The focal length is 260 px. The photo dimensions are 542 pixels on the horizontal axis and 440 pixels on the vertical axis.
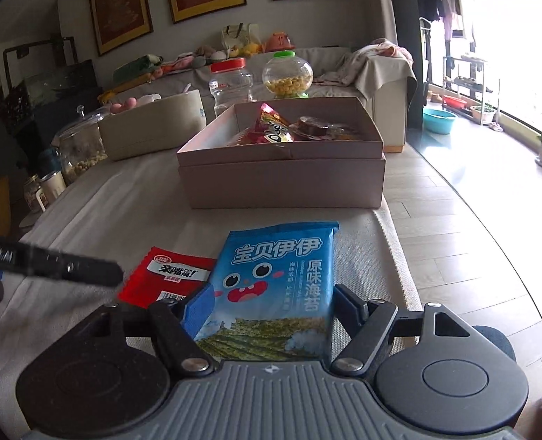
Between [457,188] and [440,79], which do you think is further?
[440,79]

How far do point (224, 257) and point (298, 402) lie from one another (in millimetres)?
134

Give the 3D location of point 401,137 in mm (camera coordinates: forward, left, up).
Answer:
(1504, -856, 547)

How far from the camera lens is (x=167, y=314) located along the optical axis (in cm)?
7.9

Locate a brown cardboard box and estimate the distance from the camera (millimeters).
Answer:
(282,171), 234 millimeters

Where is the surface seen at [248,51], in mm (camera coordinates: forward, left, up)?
(1784, 185, 1362)

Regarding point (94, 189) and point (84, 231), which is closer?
point (84, 231)

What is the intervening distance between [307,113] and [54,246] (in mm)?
417

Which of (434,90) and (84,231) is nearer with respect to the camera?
(84,231)

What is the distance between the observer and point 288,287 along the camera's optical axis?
0.437 feet

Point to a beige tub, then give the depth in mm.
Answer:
(153,126), 443 mm

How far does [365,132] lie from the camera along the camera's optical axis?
290 millimetres

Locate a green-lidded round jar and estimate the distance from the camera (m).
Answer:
[287,75], 0.387 m

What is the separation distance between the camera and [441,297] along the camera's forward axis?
68.9 centimetres

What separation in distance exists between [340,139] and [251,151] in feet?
0.48

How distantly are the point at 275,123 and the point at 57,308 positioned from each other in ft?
1.04

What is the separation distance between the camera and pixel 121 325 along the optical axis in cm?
6.8

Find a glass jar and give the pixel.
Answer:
(81, 144)

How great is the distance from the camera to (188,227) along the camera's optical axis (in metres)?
0.25

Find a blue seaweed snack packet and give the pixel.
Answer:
(278, 280)

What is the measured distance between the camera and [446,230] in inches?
36.48

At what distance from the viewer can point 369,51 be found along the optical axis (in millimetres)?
1273

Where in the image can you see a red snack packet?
(171, 277)
